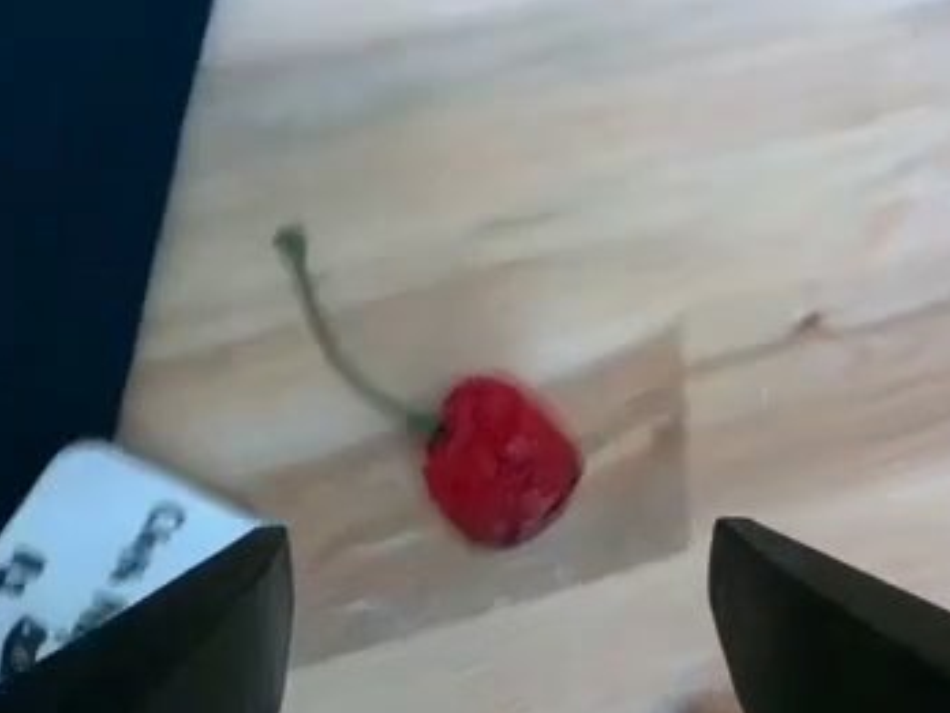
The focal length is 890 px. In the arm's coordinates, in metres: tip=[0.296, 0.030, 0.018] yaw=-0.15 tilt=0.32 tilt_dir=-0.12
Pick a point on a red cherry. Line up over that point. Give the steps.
Red cherry: pixel (503, 460)
Going straight down, the gripper lands at: (463, 521)
Gap right in the picture ~ 0.005 m
Gap up in the picture ~ 0.009 m
Picture right, in the arm's axes = (cos(yaw), sin(yaw)) = (cos(-0.15), sin(-0.15)) = (0.989, -0.149)
Picture up, in the arm's axes = (-sin(yaw), cos(yaw)) = (0.149, 0.989)
Move = gap right * picture right + gap up * picture up = 0.005 * (0.989, -0.149) + 0.009 * (0.149, 0.989) = (0.006, 0.008) m
Goal = tip + move = (0.296, 0.030) + (0.006, 0.008) = (0.302, 0.038) m
Length of the move = sqrt(0.006**2 + 0.008**2) = 0.010 m
Lined up before the move (within 0.02 m)? 0.010 < 0.02, so yes
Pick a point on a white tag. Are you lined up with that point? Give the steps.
White tag: pixel (66, 591)
Going straight down, the gripper lands at: (463, 521)
Gap right in the picture ~ -0.052 m
Gap up in the picture ~ -0.006 m
Picture right, in the arm's axes = (cos(yaw), sin(yaw)) = (cos(-0.15), sin(-0.15)) = (0.989, -0.149)
Picture up, in the arm's axes = (-sin(yaw), cos(yaw)) = (0.149, 0.989)
Move = gap right * picture right + gap up * picture up = -0.052 * (0.989, -0.149) + (-0.006) * (0.149, 0.989) = (-0.052, 0.002) m
Goal = tip + move = (0.296, 0.030) + (-0.052, 0.002) = (0.244, 0.032) m
Length of the move = sqrt((-0.052)**2 + 0.002**2) = 0.052 m
Lined up (within 0.02 m)? 0.052 >= 0.02, so no
